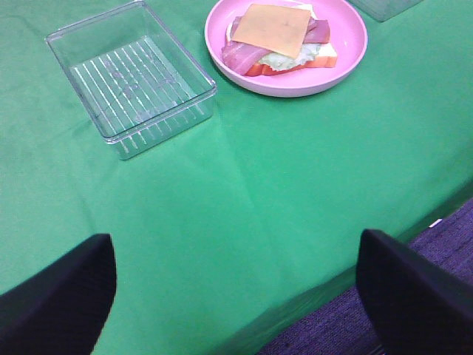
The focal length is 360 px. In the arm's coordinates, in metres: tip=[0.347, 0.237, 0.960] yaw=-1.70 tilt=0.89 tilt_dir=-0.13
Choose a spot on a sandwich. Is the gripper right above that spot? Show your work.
Sandwich: pixel (275, 40)
Going straight down, the gripper lands at: (229, 330)
Offset right in the image ≈ 0.056 m
Offset up in the image ≈ 0.331 m
Image right, in the arm's axes = (cos(yaw), sin(yaw)) = (cos(-1.70), sin(-1.70)) = (-0.129, -0.992)
Image up, in the arm's axes = (-sin(yaw), cos(yaw)) = (0.992, -0.129)
Move = offset right × image right + offset up × image up = 0.056 × (-0.129, -0.992) + 0.331 × (0.992, -0.129) = (0.321, -0.098) m
Target = tip + move = (0.347, 0.237) + (0.321, -0.098) = (0.668, 0.139) m
Distance to move = √(0.321² + (-0.098)²) = 0.336 m
Lined up (within 0.02 m)? 0.336 ≥ 0.02, so no
